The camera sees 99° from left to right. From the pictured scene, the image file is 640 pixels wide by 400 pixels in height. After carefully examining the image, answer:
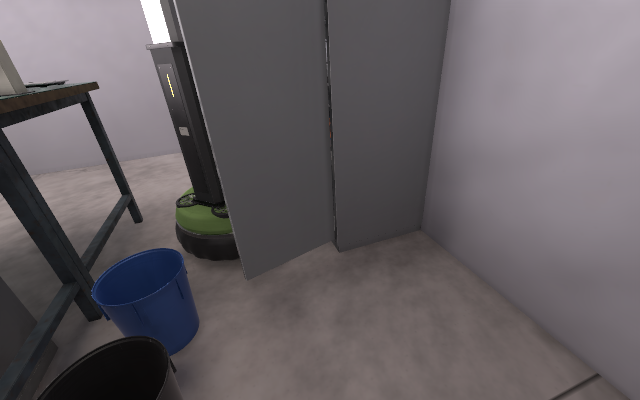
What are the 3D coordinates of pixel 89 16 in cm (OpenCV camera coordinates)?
(-183.3, -145.9, 219.2)

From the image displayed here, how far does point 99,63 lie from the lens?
233.3 cm

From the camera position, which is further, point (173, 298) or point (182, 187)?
point (182, 187)

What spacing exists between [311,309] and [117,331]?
2.237 ft

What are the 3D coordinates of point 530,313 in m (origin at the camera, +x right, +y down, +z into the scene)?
(0.688, 0.371, 0.901)

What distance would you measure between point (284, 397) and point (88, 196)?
6.899 feet

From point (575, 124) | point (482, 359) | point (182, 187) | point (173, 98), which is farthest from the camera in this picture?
point (182, 187)

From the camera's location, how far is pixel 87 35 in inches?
88.00

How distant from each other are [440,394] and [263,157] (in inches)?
33.15

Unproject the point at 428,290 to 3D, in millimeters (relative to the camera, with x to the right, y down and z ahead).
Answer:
(408, 340, 1037)

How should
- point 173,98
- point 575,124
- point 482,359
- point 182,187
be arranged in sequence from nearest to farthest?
point 575,124 → point 482,359 → point 173,98 → point 182,187

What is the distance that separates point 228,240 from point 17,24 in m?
2.58

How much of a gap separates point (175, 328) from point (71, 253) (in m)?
0.46

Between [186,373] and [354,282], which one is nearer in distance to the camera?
[186,373]

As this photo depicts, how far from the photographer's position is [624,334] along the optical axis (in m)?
0.67

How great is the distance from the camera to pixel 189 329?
89.5 centimetres

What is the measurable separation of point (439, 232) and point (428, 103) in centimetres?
56.3

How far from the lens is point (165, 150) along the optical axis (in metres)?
2.79

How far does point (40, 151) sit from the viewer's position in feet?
8.05

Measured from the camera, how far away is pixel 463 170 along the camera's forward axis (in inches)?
40.94

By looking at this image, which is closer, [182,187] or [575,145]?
[575,145]

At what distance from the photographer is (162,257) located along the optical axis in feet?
3.07

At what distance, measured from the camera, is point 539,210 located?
80.3cm
